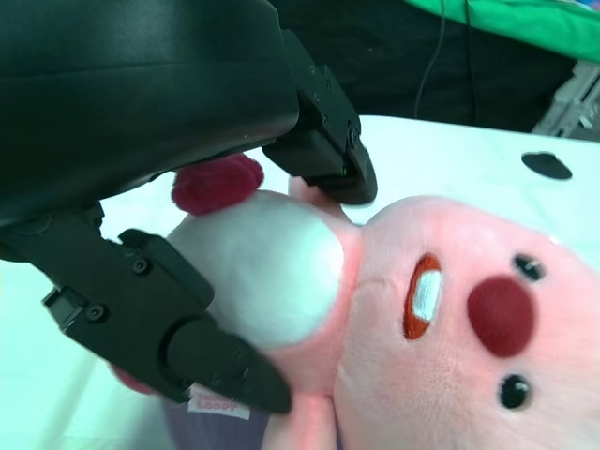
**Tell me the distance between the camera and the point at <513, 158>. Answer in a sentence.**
It's about 0.452 metres away.

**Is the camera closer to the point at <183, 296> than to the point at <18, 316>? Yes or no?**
Yes

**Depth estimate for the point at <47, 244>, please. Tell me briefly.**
Somewhere near 0.077 metres.

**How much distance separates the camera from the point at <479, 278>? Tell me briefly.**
0.121 metres or so.

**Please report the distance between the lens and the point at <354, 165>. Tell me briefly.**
Somewhere near 0.160 metres.

